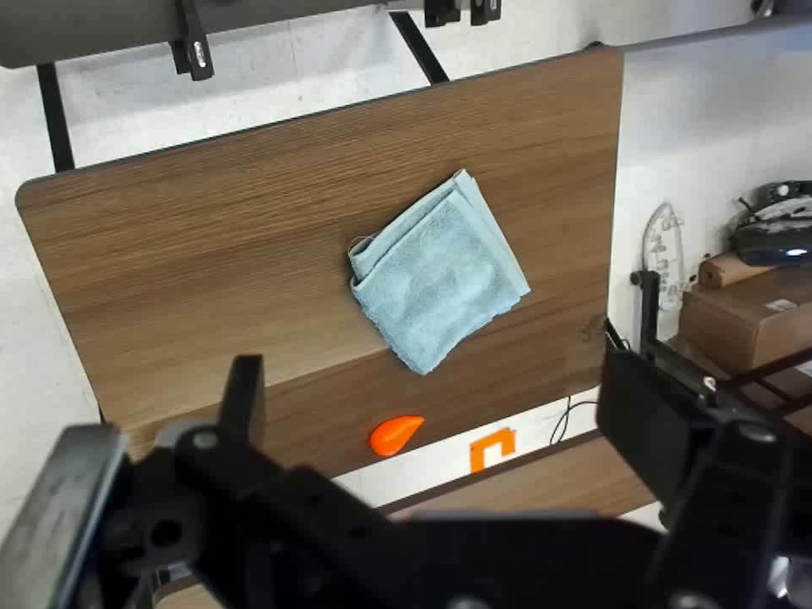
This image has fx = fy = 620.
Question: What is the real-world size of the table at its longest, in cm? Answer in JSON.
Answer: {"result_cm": 62}

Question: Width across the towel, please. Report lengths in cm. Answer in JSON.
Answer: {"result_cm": 18}

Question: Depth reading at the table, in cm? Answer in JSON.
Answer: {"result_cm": 64}

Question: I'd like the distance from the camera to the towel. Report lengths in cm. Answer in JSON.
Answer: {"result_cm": 70}

